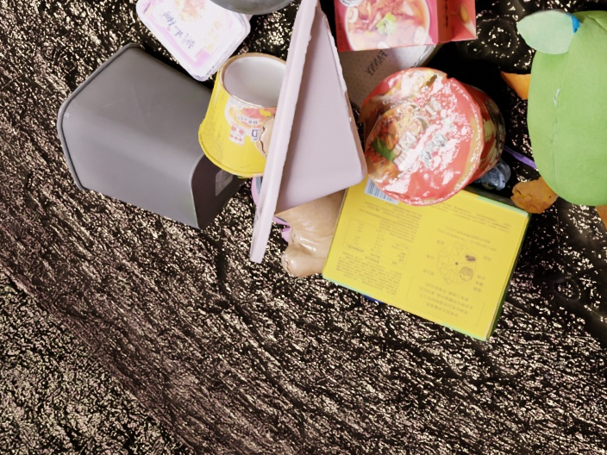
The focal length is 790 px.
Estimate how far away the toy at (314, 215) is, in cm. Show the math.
Endpoints: (273, 117), (306, 277)
True size ≈ 20.9 cm
Size in pixels = √((306 - 273)² + (277 - 117)²) = 163 px
Depth = focal length · true size / size in pixels = 790 · 20.9 / 163 = 101.3 cm
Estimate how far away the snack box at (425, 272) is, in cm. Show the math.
Endpoints: (338, 218), (510, 276)
True size ≈ 21.3 cm
Size in pixels = √((510 - 338)² + (276 - 218)²) = 182 px
Depth = focal length · true size / size in pixels = 790 · 21.3 / 182 = 92.5 cm
